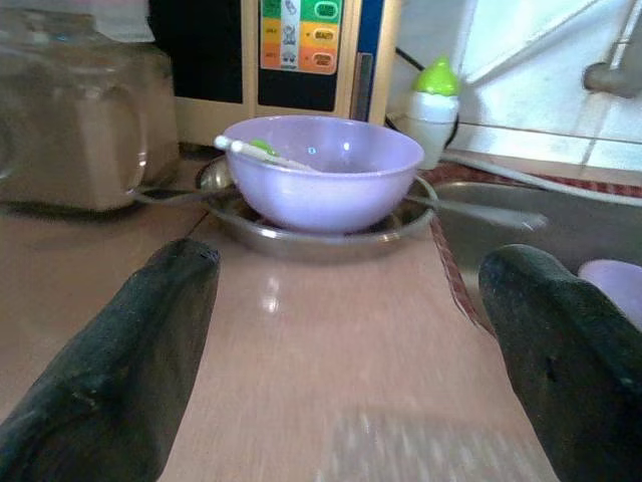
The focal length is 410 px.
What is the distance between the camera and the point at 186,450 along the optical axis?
155 millimetres

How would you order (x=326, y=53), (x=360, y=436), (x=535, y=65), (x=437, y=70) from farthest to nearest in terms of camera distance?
(x=535, y=65), (x=437, y=70), (x=326, y=53), (x=360, y=436)

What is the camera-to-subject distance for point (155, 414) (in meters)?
0.07

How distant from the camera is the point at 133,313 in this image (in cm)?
6.6

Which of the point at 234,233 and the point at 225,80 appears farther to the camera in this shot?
the point at 225,80

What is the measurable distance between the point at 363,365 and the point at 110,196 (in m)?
0.21

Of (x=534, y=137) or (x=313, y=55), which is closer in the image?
(x=313, y=55)

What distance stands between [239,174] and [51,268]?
128 mm

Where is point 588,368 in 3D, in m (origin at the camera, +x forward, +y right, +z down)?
(0.062, 0.041, 0.020)

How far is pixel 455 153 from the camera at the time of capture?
1.782 ft

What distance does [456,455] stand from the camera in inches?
6.42

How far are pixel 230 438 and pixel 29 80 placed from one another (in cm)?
24.2

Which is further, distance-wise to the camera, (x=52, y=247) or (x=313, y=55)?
(x=313, y=55)

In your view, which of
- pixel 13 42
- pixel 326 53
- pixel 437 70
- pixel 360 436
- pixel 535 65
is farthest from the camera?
pixel 535 65

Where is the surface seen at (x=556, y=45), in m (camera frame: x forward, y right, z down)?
(0.487, 0.279, -0.232)

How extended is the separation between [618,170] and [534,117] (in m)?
0.14

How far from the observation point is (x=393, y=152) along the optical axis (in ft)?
1.08

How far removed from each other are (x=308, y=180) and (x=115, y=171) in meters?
0.14

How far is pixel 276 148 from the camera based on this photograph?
0.34 metres

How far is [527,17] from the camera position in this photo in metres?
0.48

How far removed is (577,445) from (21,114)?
322 millimetres

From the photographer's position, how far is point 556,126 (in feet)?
1.75

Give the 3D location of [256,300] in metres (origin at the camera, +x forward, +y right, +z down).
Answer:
(0.234, -0.041, 0.037)
